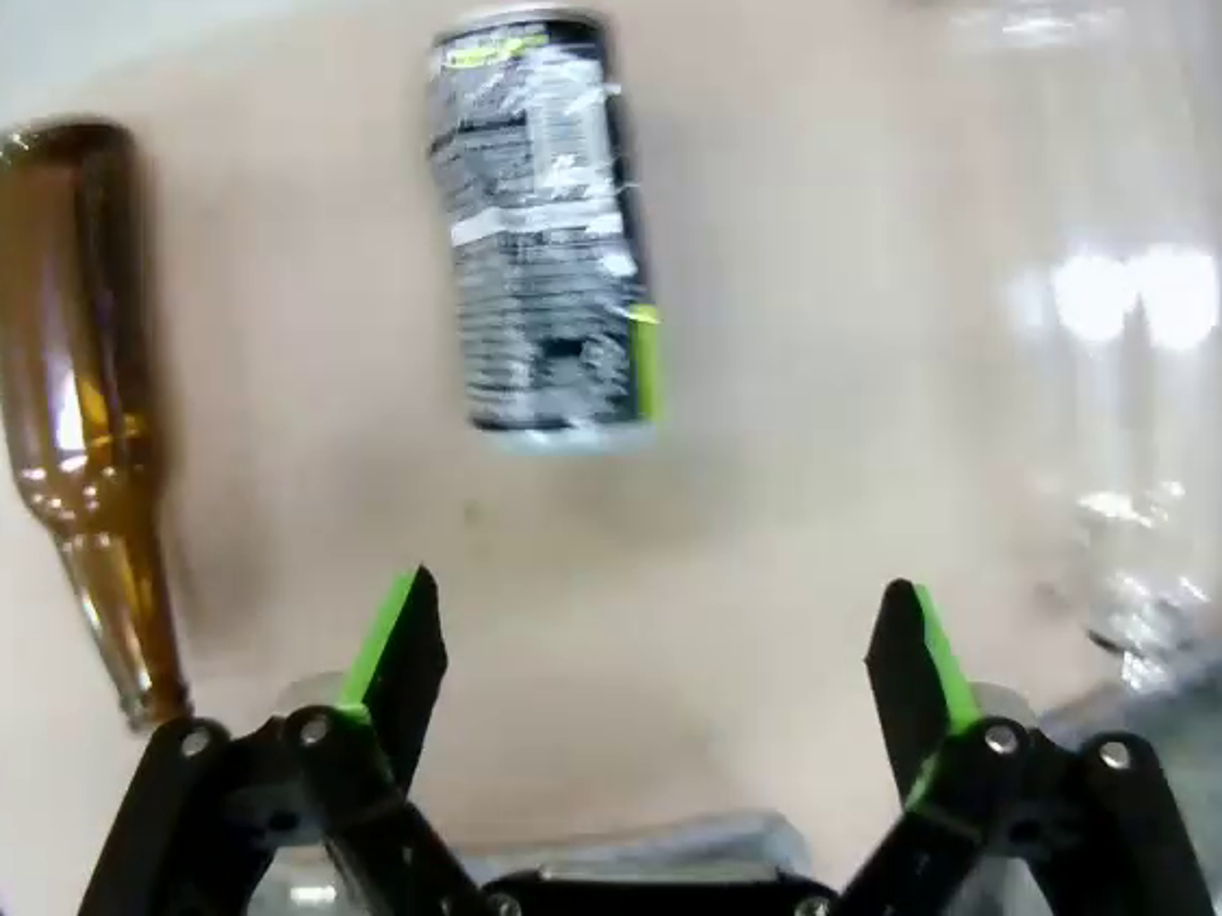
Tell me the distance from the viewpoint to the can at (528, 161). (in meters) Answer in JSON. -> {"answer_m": 0.189}
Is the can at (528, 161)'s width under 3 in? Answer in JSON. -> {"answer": true}
